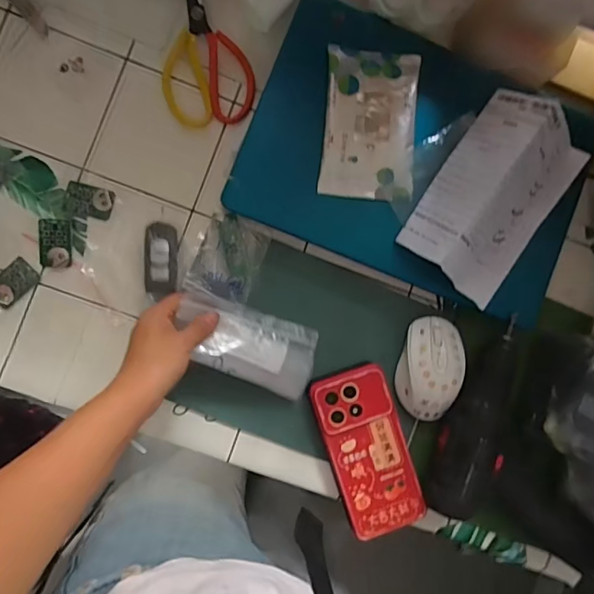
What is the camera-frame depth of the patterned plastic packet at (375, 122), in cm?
47.3
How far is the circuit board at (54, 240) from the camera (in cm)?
46.5
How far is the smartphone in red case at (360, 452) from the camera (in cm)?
47.8
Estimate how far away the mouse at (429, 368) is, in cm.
48.6
